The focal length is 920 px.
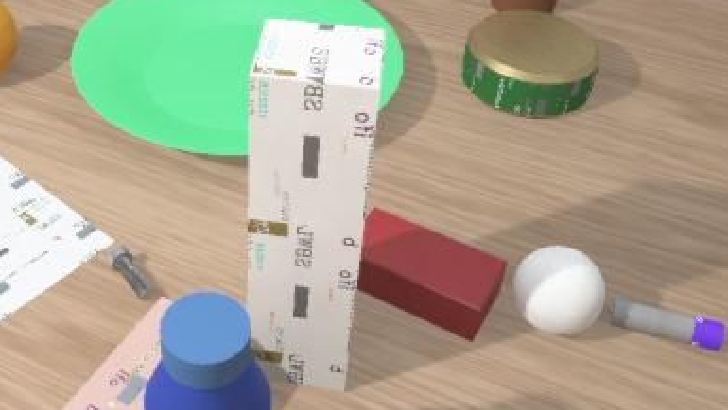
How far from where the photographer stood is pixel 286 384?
1.447 feet

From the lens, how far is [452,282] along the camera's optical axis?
0.465m

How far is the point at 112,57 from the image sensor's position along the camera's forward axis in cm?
60.0

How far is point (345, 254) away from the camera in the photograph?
37.9cm

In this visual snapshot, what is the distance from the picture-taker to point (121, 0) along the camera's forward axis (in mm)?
636

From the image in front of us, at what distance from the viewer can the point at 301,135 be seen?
33.9 cm

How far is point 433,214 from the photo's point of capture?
536mm

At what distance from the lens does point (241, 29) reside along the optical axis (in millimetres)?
654

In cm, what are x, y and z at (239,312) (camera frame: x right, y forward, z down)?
(-4.2, 30.6, 3.5)

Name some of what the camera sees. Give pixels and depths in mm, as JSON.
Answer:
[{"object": "bolt", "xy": [129, 271], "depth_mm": 468}, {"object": "battery", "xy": [666, 324], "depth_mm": 477}]

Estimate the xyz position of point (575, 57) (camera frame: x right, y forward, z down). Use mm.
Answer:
(134, 603, -95)
